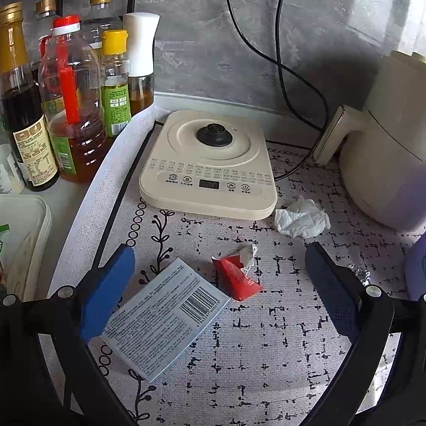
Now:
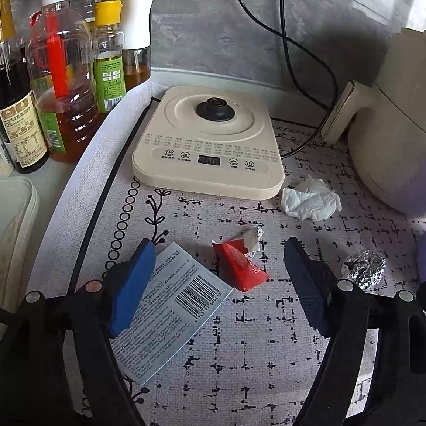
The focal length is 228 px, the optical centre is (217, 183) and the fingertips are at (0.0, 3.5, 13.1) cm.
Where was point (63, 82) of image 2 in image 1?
[74, 109]
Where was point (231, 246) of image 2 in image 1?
[228, 261]
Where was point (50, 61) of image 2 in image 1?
[62, 90]
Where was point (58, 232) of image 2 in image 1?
[73, 248]
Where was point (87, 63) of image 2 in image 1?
[95, 89]
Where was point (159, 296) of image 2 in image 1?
[166, 305]
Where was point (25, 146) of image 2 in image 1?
[37, 167]
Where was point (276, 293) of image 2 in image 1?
[269, 303]
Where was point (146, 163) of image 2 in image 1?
[152, 186]
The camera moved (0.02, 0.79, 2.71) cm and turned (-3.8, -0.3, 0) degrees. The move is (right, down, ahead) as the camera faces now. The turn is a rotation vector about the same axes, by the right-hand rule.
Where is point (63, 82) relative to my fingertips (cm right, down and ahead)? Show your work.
In image 1: (74, 109)
Lens distortion: too large to triangulate
Depth by eye ≈ 17.9 cm
Right of the camera ≈ -16.1 cm
Down from the camera ≈ -10.6 cm
From the fingertips = (right, down, depth) - fingertips = (-16.1, -10.6, 17.9) - (0.0, 3.5, 13.1) = (-16.1, -14.1, 4.8) cm
Between the fingers? no
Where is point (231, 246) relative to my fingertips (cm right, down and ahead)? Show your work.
In image 1: (228, 261)
Lens distortion: small
Without the rotation = (228, 261) rotated by (3.8, 0.3, 0) degrees = (229, 244)
Parallax in x = 229 - 231 = -2 px, too small to triangulate
Depth by eye ≈ 16.7 cm
Right of the camera = (x - centre x) · depth / focal length = (231 - 217) · 16.7 / 228 = 1.0 cm
Down from the camera = (y - centre y) · depth / focal length = (246 - 183) · 16.7 / 228 = 4.6 cm
From the fingertips = (right, down, depth) - fingertips = (1.0, 4.6, 16.7) - (0.0, 3.5, 13.1) = (1.0, 1.1, 3.6) cm
Between the fingers? no
